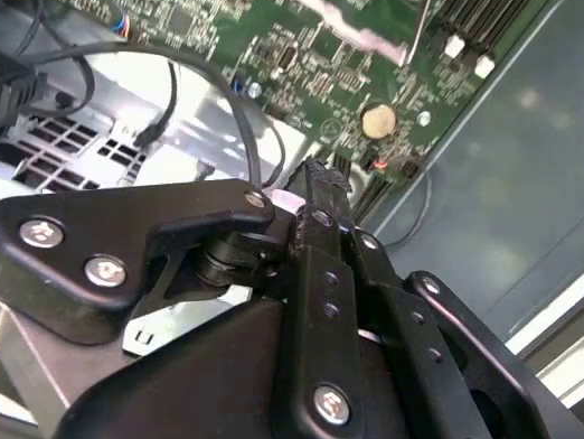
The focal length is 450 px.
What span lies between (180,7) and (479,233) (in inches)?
7.40

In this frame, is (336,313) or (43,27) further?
(43,27)

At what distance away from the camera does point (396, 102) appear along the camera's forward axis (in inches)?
10.12

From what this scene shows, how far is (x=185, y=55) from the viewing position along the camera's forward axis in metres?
0.23

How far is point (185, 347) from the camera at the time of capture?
69mm

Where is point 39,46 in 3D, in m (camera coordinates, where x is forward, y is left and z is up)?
(0.240, 0.139, 0.096)

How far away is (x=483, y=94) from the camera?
0.25 meters

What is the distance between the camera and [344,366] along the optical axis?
0.07 m

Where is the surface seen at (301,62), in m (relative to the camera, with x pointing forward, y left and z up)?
(0.246, -0.005, 0.087)

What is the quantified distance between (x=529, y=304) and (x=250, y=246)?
0.333 feet

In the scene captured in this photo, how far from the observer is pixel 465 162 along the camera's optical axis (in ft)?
0.78

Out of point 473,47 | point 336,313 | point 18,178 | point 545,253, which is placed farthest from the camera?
point 473,47

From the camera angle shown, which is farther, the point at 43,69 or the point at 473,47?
the point at 43,69

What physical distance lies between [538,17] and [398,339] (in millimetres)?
223

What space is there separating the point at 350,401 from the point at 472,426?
0.90 inches

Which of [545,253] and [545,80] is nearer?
[545,253]

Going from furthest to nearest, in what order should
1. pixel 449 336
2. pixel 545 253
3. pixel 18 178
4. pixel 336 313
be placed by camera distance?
pixel 18 178, pixel 545 253, pixel 449 336, pixel 336 313

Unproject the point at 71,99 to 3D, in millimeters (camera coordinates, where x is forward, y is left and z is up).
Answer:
(267, 135, 74)

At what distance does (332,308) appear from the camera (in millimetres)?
84

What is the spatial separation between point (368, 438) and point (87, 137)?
0.25 m

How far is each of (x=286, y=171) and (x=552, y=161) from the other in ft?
0.52

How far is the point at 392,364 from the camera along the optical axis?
3.41 inches

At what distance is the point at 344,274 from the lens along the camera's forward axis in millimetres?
97
